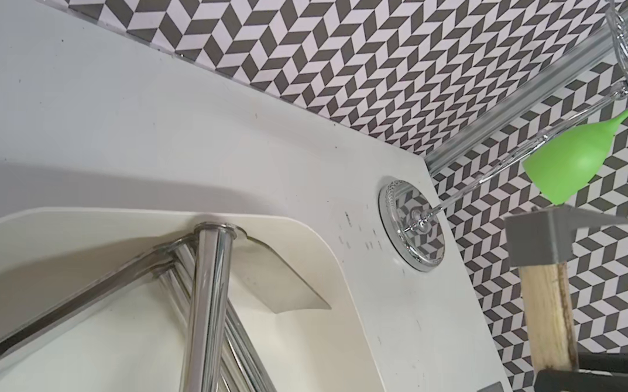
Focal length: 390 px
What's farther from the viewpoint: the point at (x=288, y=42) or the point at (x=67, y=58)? The point at (x=288, y=42)
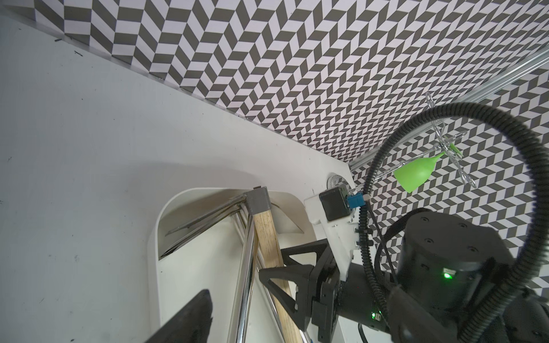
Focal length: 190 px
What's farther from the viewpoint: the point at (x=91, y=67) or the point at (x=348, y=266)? The point at (x=91, y=67)
